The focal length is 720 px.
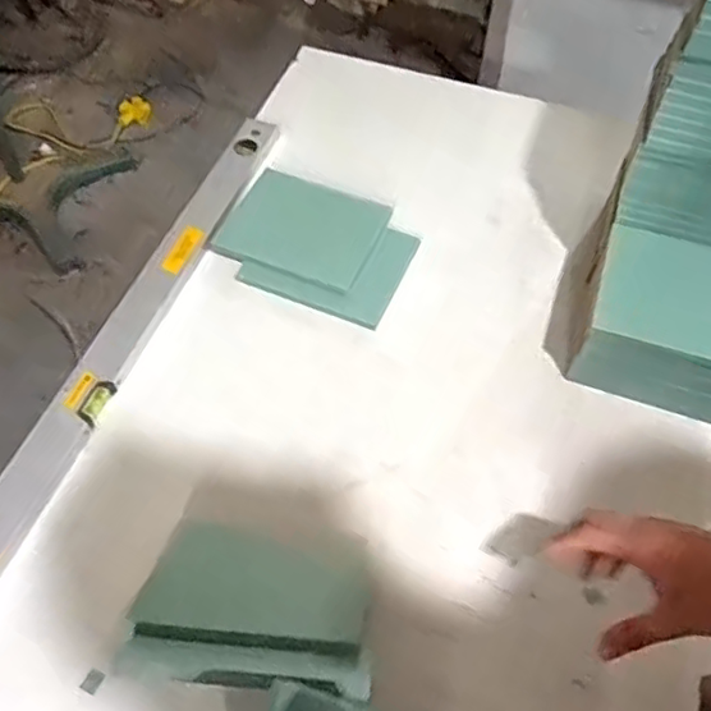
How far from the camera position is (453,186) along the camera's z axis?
1.011 meters

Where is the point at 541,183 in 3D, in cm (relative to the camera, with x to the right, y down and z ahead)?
(26.3, -24.3, 102.2)

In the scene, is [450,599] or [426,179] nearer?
[450,599]

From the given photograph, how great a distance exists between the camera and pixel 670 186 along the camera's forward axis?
30.38 inches

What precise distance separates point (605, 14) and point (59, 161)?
1571mm

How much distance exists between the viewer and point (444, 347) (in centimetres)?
87.1

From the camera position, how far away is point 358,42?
8.942 ft

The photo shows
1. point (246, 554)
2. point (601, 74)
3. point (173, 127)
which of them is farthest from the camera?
point (173, 127)

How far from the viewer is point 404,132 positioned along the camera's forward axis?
105.5 centimetres

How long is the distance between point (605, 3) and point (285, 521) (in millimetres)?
1568

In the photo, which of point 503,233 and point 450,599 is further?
point 503,233

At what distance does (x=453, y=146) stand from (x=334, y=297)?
0.320m

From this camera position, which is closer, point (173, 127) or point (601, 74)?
point (601, 74)

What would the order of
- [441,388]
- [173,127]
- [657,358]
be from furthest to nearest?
[173,127], [441,388], [657,358]

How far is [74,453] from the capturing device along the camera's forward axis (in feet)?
2.513

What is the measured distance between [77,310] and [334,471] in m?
1.416

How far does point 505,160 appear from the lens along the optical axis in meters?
1.034

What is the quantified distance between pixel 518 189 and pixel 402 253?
0.672 feet

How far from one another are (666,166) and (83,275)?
1671mm

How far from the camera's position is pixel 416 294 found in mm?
912

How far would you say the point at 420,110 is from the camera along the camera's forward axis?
108.7 cm

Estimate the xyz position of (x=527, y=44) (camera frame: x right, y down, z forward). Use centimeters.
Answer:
(45.3, -82.1, 190.7)

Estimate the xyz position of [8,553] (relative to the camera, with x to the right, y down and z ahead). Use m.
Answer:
(-0.338, 0.192, 0.705)
